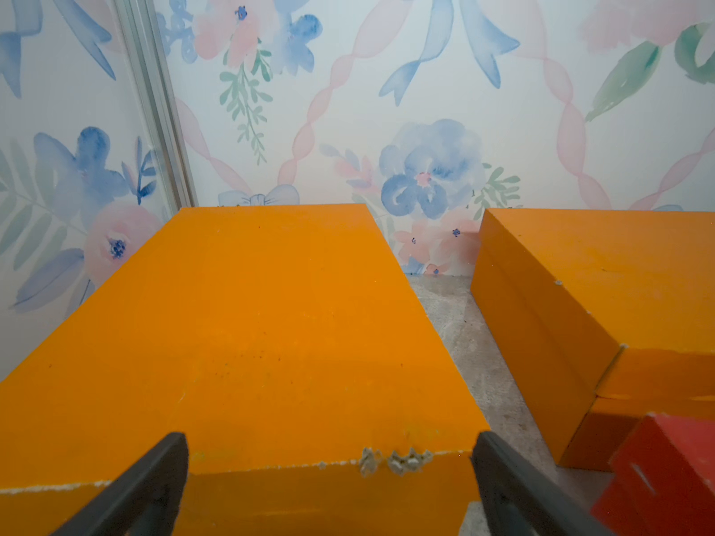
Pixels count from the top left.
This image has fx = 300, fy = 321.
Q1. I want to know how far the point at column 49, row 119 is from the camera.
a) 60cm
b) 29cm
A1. b)

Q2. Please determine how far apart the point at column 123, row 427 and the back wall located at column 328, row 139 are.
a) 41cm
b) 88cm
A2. a)

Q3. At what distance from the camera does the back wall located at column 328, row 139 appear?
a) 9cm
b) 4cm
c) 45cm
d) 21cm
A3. c)

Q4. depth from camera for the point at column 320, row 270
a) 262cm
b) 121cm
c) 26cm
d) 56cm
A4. c)

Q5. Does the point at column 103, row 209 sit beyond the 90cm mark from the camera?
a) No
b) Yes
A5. a)

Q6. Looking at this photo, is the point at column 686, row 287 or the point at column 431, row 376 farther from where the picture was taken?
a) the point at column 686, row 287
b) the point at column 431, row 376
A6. a)

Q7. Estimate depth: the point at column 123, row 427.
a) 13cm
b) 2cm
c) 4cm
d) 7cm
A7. a)

